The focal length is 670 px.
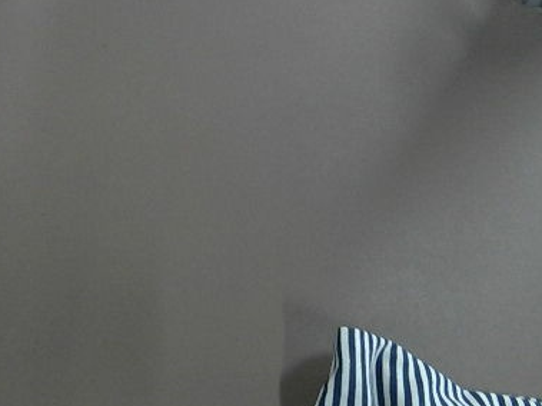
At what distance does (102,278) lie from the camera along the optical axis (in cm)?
30.6

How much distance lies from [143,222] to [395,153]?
5.67 inches

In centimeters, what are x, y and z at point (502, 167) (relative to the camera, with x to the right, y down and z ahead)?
(12.8, -1.9, 38.5)

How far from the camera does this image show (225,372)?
0.299 m

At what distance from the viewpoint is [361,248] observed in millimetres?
343

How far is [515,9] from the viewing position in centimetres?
44.4

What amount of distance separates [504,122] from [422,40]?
0.069 metres

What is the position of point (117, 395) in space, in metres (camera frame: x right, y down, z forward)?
(-0.067, 0.085, 0.284)

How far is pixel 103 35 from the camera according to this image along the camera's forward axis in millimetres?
370

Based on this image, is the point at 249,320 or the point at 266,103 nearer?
the point at 249,320

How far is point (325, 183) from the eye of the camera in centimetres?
35.6

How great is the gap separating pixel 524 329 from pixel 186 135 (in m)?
0.198

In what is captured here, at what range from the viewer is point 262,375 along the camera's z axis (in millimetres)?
302

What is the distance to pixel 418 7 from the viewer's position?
427 millimetres

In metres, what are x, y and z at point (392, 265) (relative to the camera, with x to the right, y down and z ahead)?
(0.061, 0.032, 0.342)

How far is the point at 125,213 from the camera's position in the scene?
324 millimetres

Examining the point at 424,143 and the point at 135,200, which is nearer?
the point at 135,200

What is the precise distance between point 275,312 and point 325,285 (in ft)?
0.098

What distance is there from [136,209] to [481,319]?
7.09 inches

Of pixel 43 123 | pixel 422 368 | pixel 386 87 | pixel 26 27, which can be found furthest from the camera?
pixel 386 87

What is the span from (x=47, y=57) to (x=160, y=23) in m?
0.067

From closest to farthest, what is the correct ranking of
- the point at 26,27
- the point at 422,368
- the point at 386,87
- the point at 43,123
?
the point at 422,368
the point at 43,123
the point at 26,27
the point at 386,87

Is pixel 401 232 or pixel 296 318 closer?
pixel 296 318
